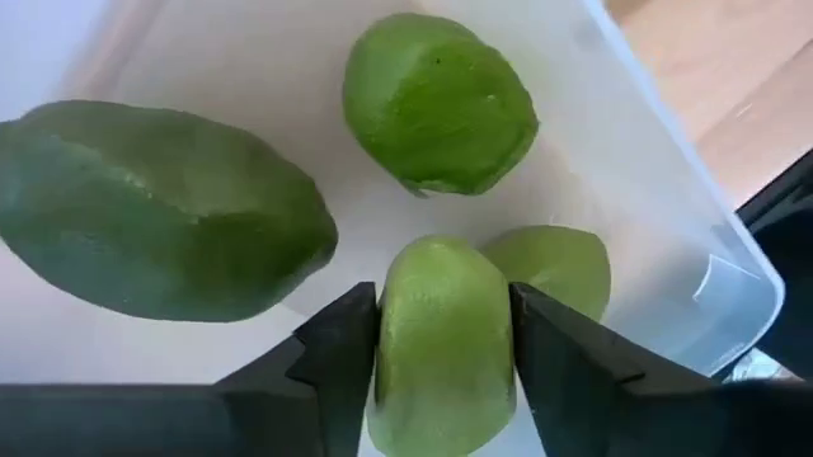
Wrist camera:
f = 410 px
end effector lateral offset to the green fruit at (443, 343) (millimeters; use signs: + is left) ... 3
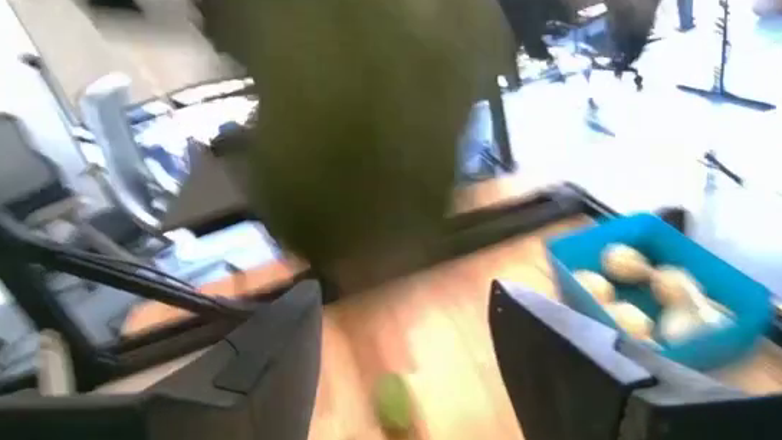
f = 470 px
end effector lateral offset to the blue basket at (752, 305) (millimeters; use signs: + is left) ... -317
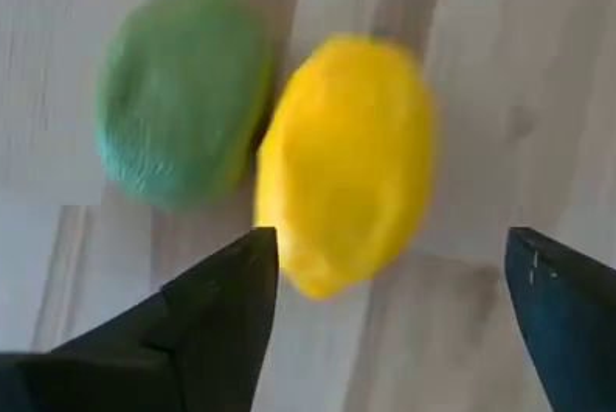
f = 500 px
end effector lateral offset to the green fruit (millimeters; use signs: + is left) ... 50
